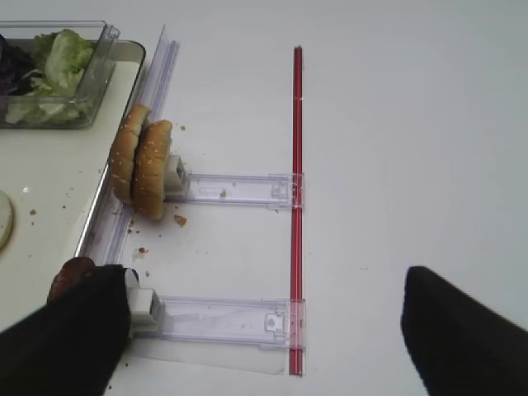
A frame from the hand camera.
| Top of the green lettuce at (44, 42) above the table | 1.7 inches |
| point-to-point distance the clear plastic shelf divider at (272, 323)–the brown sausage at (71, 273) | 6.1 inches |
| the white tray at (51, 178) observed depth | 16.1 inches |
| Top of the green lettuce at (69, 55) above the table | 2.1 inches |
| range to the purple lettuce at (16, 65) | 19.1 inches |
